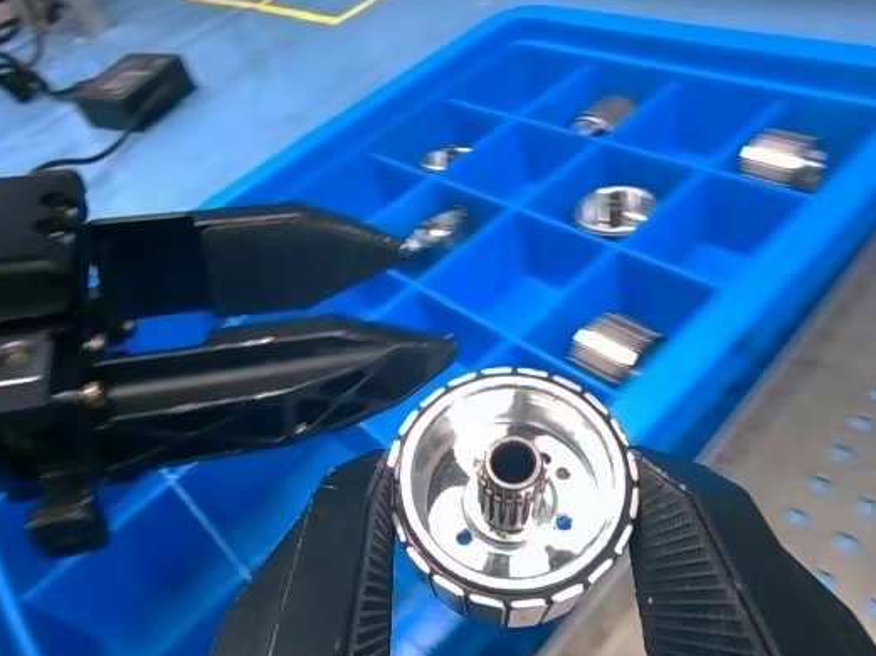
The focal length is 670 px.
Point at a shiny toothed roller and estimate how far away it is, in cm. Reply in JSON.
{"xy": [513, 466], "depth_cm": 9.9}
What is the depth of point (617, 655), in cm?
18.5
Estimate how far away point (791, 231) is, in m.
0.212
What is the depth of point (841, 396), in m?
0.224
